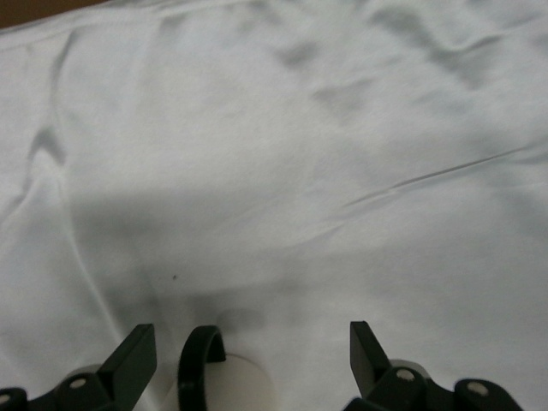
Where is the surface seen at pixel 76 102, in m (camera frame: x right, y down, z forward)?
(-0.149, -0.078, 0.246)

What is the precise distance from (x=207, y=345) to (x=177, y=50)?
206 millimetres

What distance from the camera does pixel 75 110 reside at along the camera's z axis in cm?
24.7

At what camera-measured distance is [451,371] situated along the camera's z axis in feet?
0.843

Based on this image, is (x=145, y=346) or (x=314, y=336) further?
(x=314, y=336)

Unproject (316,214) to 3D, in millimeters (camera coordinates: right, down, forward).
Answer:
(30, 6, 248)

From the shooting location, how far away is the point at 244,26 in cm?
23.5

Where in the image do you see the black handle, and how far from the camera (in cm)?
(199, 369), 19.3 cm

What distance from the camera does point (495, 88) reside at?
232 mm

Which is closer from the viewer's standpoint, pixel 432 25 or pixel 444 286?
pixel 432 25

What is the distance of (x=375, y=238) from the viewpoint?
0.813ft

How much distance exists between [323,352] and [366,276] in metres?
0.070

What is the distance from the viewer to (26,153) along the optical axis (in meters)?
0.252

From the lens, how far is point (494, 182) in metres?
0.240

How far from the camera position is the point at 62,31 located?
0.241 meters

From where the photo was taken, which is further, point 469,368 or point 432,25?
point 469,368

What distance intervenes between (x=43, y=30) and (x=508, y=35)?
1.092 feet

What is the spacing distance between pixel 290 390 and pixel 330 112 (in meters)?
0.219
